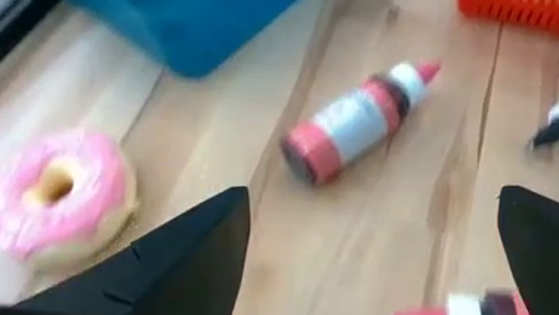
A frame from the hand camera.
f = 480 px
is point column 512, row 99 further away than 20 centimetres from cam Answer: Yes.
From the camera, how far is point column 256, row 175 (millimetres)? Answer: 308 millimetres.
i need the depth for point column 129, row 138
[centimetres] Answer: 33.7 centimetres.
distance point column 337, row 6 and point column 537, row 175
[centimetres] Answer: 20.0 centimetres.
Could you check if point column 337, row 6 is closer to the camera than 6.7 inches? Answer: No.
